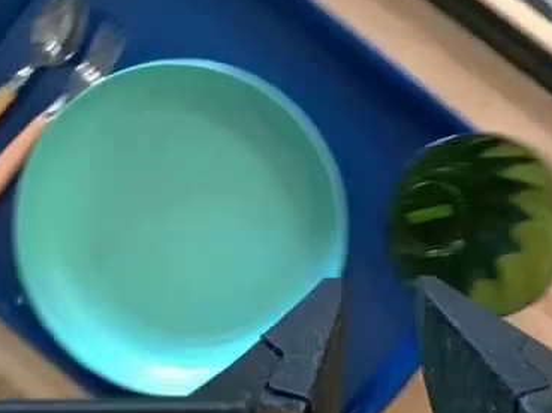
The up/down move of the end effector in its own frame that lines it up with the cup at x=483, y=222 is 32 millimeters down.
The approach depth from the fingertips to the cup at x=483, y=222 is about 126 millimeters.
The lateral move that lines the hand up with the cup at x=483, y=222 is 61 millimeters right.
